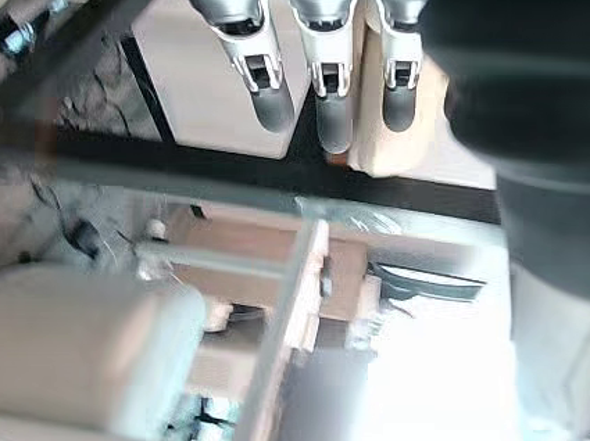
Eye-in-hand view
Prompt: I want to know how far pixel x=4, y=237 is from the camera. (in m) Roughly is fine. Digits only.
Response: 0.97

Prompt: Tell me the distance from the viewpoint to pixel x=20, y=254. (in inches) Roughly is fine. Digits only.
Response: 40

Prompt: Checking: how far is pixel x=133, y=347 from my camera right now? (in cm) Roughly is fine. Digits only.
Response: 87

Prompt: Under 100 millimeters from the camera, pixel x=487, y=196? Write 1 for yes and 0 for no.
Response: 0

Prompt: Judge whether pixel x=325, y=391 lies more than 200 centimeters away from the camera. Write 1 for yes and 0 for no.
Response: 0

